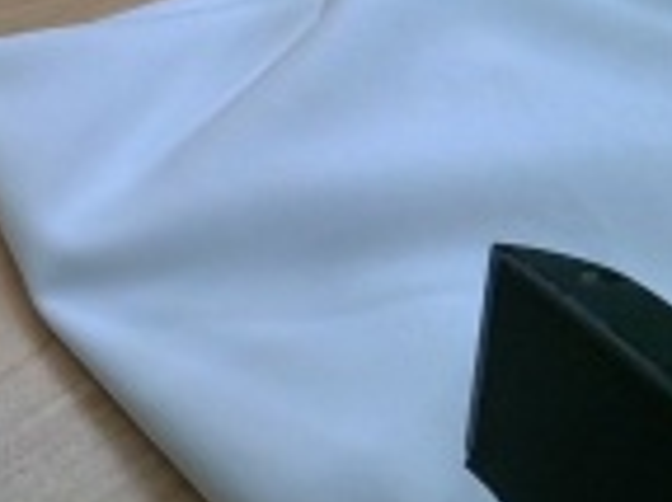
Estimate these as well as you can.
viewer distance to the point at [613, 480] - 8.3 cm.
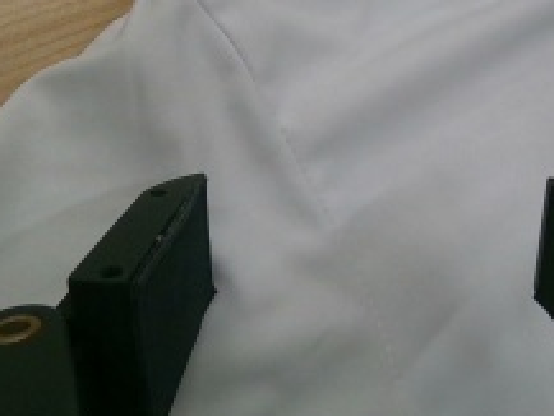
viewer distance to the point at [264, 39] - 13.6 cm.
